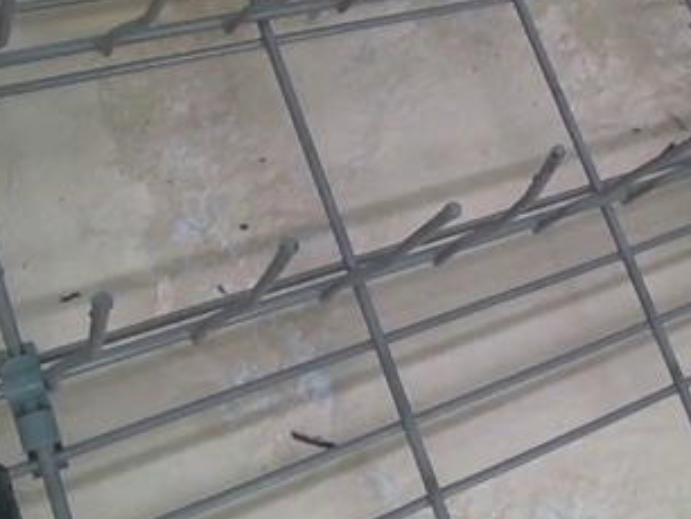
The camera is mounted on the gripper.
- Tell me the distance between the camera and the surface at (319, 463). I need it in cm.
= 31.8
- How far into the scene is the surface at (170, 294), counting from the camera in cm?
= 32.3
- Now find how far the surface at (324, 377) is from the surface at (285, 391). I need it in cm.
= 1.5
- please estimate depth for the surface at (378, 199)
I need it in cm.
= 35.3
